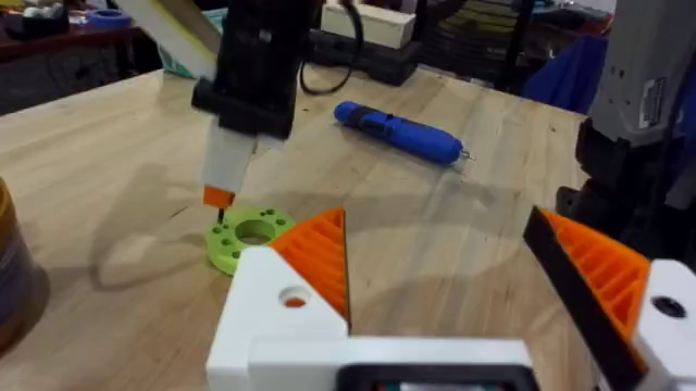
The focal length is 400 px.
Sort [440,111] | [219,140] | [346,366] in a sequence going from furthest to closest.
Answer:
[440,111]
[219,140]
[346,366]

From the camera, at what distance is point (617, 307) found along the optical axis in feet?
0.379

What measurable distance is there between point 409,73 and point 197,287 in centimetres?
70.8

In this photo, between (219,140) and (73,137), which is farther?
(73,137)

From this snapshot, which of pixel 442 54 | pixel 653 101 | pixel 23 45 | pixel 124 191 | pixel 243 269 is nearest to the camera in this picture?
pixel 243 269

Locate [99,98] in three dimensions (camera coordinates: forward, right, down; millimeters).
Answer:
(597, -370, -153)

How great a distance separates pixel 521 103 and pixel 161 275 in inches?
31.57

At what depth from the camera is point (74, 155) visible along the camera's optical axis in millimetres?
469

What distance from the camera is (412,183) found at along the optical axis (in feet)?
1.746

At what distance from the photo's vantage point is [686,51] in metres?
0.320

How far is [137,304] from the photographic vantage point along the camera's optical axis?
0.318 meters

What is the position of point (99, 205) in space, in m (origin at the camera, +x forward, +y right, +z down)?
(0.405, -0.251, 0.006)

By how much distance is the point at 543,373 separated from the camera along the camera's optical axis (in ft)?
1.049

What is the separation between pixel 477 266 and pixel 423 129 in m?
0.240

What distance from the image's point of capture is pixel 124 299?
1.052 ft

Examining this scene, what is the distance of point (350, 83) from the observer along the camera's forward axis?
815 mm

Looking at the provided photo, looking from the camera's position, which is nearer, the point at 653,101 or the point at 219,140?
the point at 219,140

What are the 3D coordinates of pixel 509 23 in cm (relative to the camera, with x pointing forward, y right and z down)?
(152.8, 63.5, -68.0)

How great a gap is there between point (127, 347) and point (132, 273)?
7.5 cm

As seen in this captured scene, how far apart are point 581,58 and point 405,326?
1.195 meters

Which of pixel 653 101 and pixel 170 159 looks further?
pixel 170 159

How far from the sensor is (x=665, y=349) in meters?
0.096

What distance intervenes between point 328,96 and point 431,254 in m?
0.425
